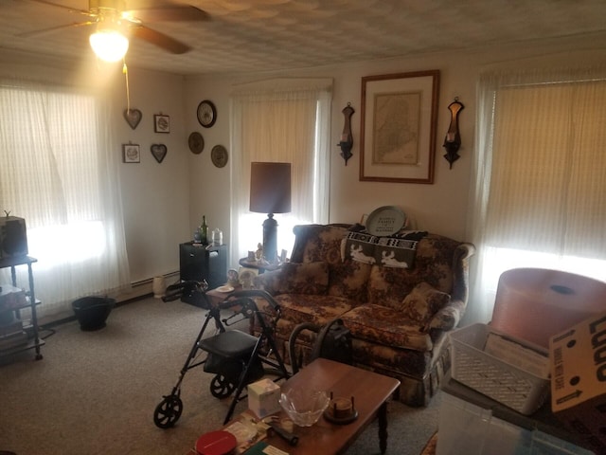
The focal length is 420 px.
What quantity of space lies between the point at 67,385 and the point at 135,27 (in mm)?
2578

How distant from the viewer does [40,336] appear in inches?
156

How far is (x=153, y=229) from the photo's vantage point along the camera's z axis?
5.10 metres

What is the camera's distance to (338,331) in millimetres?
2863

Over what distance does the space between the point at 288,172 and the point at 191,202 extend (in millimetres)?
1883

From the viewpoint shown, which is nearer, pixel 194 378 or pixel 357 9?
pixel 357 9

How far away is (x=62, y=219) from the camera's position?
13.4 feet

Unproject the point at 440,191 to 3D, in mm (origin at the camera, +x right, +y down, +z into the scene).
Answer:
(1213, -321, 3732)

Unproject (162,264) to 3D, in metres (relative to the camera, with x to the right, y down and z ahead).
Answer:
(-1.74, 0.46, 5.25)

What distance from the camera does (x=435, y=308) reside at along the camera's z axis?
3.10 metres

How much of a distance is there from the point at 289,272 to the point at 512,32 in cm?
254

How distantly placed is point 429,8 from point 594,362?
7.21 ft

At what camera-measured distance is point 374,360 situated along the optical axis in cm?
305

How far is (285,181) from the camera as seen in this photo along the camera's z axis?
4.15 metres

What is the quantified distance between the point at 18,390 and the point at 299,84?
3.58 m

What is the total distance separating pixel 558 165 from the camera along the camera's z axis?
124 inches

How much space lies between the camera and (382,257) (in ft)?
12.0

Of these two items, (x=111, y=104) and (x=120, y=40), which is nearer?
(x=120, y=40)

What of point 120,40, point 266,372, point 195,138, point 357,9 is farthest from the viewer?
point 195,138

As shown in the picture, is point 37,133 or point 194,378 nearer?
point 194,378

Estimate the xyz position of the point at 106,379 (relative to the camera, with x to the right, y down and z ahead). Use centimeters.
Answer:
(-151, 116, 325)

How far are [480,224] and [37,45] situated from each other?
3955mm

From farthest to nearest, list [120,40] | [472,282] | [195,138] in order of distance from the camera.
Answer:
[195,138], [472,282], [120,40]
